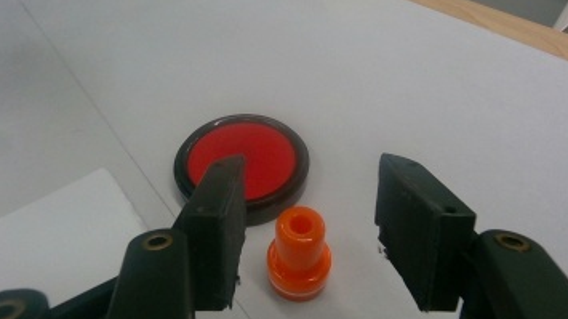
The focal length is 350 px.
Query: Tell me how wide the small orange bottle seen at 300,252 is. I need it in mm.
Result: 25
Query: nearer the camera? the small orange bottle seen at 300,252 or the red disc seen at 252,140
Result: small orange bottle
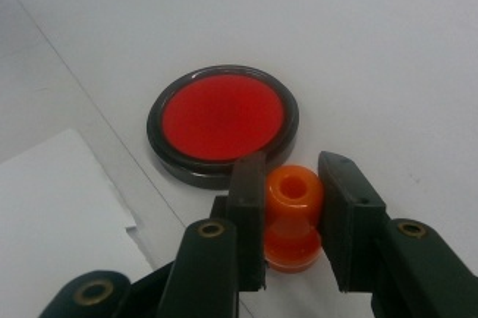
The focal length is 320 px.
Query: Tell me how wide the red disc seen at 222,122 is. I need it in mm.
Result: 55
